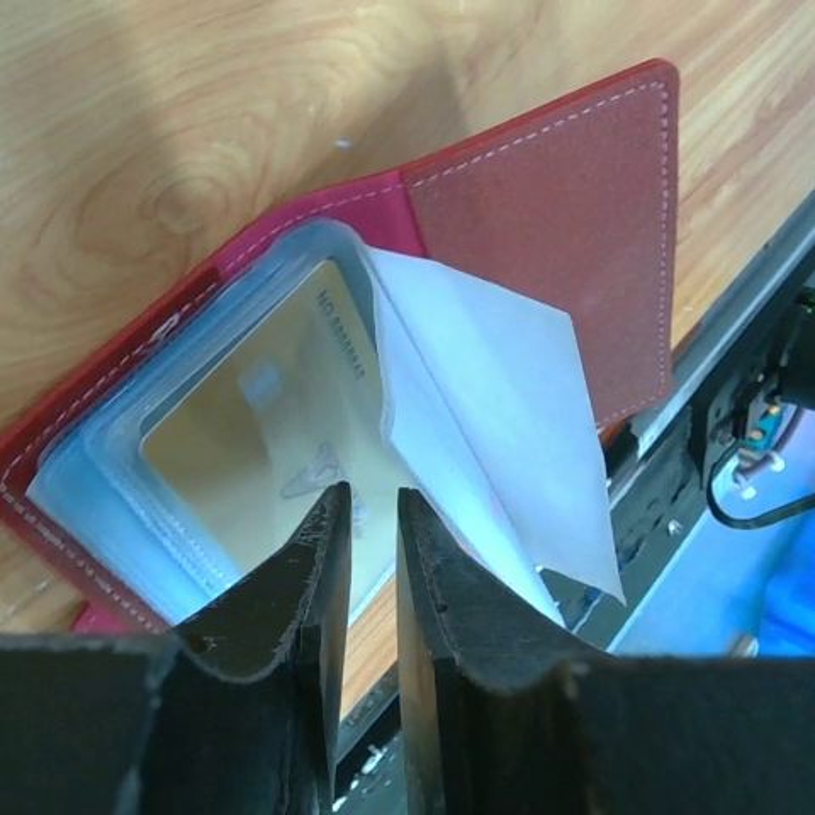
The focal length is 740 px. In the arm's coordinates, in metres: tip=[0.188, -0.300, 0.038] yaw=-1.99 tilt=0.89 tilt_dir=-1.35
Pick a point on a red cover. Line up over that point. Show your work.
Red cover: at (539, 204)
Going straight down, the gripper lands at: (313, 468)
Offset right in the image ≈ 0.043 m
Offset up in the image ≈ 0.055 m
Image right, in the arm's axes = (cos(yaw), sin(yaw)) = (cos(-1.99), sin(-1.99)) = (-0.407, -0.913)
Image up, in the arm's axes = (-sin(yaw), cos(yaw)) = (0.913, -0.407)
Move = offset right × image right + offset up × image up = 0.043 × (-0.407, -0.913) + 0.055 × (0.913, -0.407) = (0.033, -0.062) m
Goal = tip + move = (0.188, -0.300) + (0.033, -0.062) = (0.221, -0.362) m
Length of the move = √(0.033² + (-0.062)²) = 0.070 m
Lined up to begin with (within 0.02 m)? 0.070 ≥ 0.02, so no
